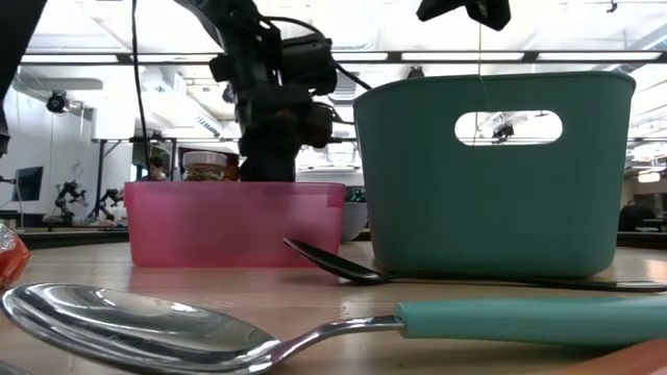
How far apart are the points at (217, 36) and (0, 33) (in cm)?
23.2
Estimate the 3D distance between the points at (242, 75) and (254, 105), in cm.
11.7
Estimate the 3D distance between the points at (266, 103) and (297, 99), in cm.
3.0
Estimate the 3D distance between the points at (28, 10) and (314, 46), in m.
0.341
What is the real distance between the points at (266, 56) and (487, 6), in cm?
29.6
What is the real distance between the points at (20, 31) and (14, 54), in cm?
2.8
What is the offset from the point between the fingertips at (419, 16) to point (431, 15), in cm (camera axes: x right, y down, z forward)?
1.4, 0.1, -0.4
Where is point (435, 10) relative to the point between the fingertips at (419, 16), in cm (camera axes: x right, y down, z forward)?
1.7, -0.2, -0.8
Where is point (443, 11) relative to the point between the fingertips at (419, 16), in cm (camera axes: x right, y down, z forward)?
2.8, -0.3, -0.5
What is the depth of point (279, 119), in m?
0.346
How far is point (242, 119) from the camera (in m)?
0.390
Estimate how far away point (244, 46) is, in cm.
42.9
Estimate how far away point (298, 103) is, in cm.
32.1
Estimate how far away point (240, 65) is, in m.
0.406
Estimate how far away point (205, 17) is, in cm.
40.4
